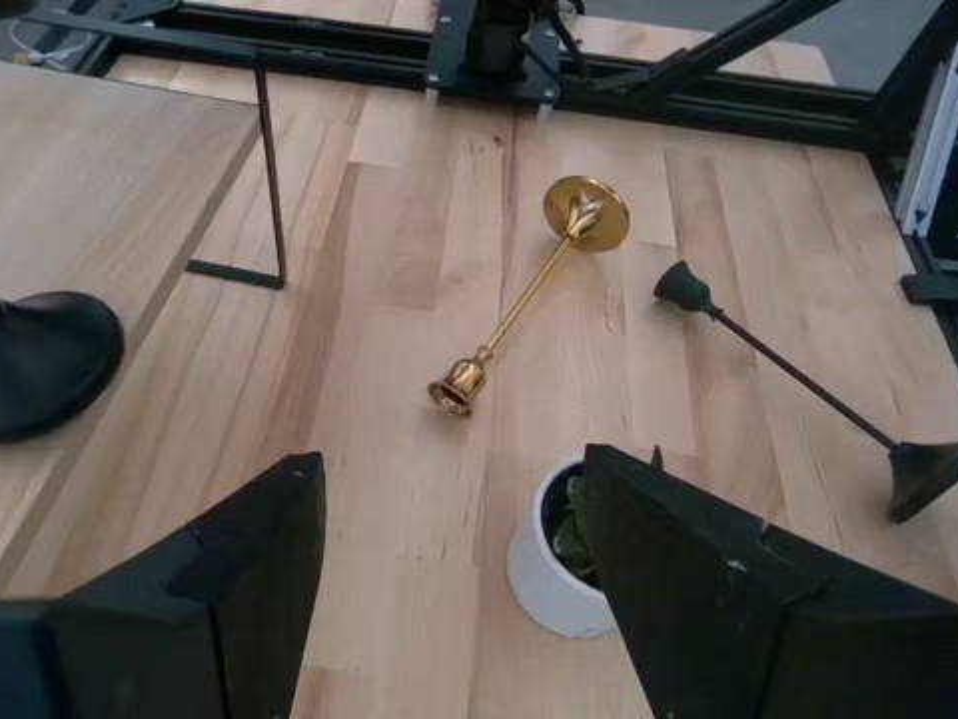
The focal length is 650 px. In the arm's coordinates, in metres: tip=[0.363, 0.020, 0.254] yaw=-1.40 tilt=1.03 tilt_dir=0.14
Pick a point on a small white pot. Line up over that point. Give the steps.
Small white pot: pixel (565, 606)
Spot straight below the gripper: below the image
Error right in the image ≈ 0.080 m
Error up in the image ≈ 0.052 m
Image right, in the arm's axes = (cos(yaw), sin(yaw)) = (cos(-1.40), sin(-1.40)) = (0.170, -0.985)
Image up, in the arm's axes = (-sin(yaw), cos(yaw)) = (0.985, 0.170)
Move = error right × image right + error up × image up = 0.080 × (0.170, -0.985) + 0.052 × (0.985, 0.170) = (0.065, -0.070) m
Target = tip + move = (0.363, 0.020) + (0.065, -0.070) = (0.428, -0.050) m
Distance to move = √(0.065² + (-0.070)²) = 0.096 m
Lined up to begin with (within 0.02 m)? 0.096 ≥ 0.02, so no
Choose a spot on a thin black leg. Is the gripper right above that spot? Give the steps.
Thin black leg: pixel (272, 186)
Spot straight below the gripper: below the image
Error right in the image ≈ -0.083 m
Error up in the image ≈ 0.289 m
Image right, in the arm's axes = (cos(yaw), sin(yaw)) = (cos(-1.40), sin(-1.40)) = (0.170, -0.985)
Image up, in the arm's axes = (-sin(yaw), cos(yaw)) = (0.985, 0.170)
Move = error right × image right + error up × image up = -0.083 × (0.170, -0.985) + 0.289 × (0.985, 0.170) = (0.271, 0.131) m
Target = tip + move = (0.363, 0.020) + (0.271, 0.131) = (0.634, 0.151) m
Distance to move = √(0.271² + 0.131²) = 0.301 m
Lined up (within 0.02 m)? 0.301 ≥ 0.02, so no
